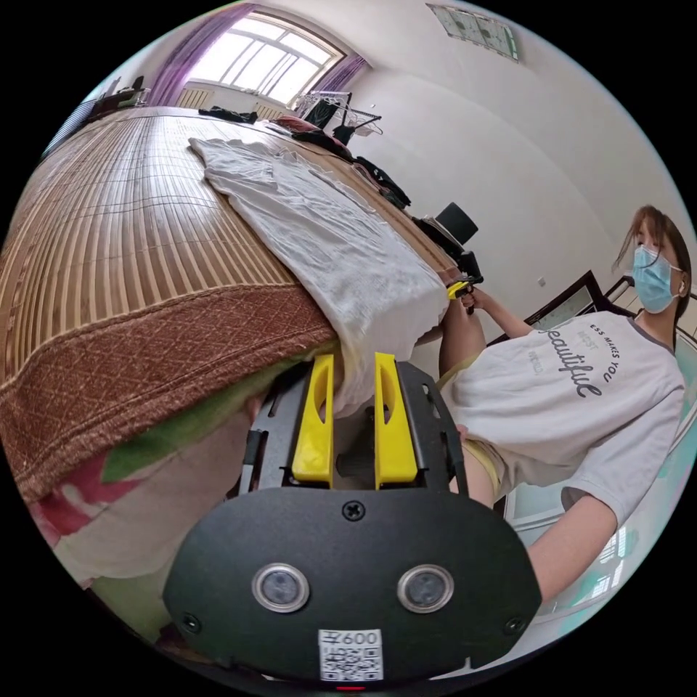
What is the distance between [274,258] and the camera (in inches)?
9.07

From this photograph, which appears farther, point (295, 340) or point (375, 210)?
point (375, 210)

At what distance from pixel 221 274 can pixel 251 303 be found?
4.3cm

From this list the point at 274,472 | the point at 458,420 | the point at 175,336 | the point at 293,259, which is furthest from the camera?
the point at 458,420

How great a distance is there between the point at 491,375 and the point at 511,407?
129mm

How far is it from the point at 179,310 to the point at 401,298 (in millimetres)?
363

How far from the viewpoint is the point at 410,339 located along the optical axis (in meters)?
0.471

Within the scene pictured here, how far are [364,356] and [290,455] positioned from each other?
0.660 feet

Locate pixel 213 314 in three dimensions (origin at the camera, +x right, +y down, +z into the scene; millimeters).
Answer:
(-106, -31, 135)

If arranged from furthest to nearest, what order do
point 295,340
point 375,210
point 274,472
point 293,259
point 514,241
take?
point 514,241, point 375,210, point 293,259, point 295,340, point 274,472

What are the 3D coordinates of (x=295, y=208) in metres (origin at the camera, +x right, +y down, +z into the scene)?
(-0.105, -0.275, 0.318)

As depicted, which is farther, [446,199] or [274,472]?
[446,199]

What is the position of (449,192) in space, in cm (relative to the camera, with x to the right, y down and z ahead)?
(127.1, -213.7, 202.5)

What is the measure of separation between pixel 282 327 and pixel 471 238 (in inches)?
114.10

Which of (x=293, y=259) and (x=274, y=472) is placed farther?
(x=293, y=259)

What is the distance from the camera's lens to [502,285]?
6.981ft

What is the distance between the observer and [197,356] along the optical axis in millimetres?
114

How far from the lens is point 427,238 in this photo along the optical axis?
1.008 metres

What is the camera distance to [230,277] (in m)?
0.165

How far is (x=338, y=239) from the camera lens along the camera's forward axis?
348 millimetres

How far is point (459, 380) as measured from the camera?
0.611 metres

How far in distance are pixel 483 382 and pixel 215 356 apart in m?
0.636

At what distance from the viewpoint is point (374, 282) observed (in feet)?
1.147
